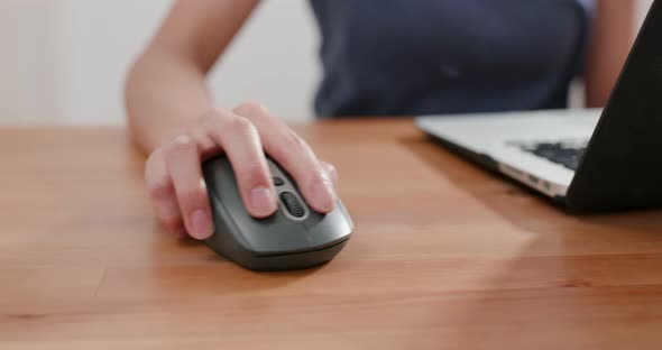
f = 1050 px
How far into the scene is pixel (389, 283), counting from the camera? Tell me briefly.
The depth of pixel (389, 283) is 50.8 cm.
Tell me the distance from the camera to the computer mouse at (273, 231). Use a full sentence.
From where the picture was taken, the computer mouse at (273, 231) is about 51.7 cm away.
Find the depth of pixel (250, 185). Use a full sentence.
In this image, the depth of pixel (250, 185) is roughly 52.9 cm.
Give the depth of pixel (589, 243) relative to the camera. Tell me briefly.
The camera's distance to pixel (589, 243) comes out to 55.7 cm.
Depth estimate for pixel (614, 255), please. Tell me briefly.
In camera coordinates, pixel (614, 255) has a depth of 54.2 cm.
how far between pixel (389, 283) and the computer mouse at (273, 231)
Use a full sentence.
A string stretched from pixel (389, 283) to the computer mouse at (273, 231) would measure 6.3 cm.
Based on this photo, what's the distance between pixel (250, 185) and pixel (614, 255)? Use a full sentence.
Measured in 3D, the distance from pixel (250, 185) to pixel (614, 255) is 19.1 cm.
